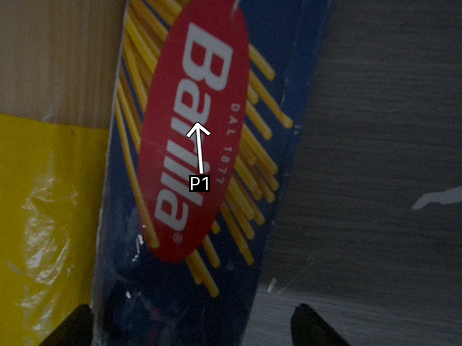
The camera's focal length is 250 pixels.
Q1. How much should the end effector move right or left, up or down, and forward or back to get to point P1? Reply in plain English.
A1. Go 0.00 meters to the right, 0.07 meters up and 0.02 meters forward.

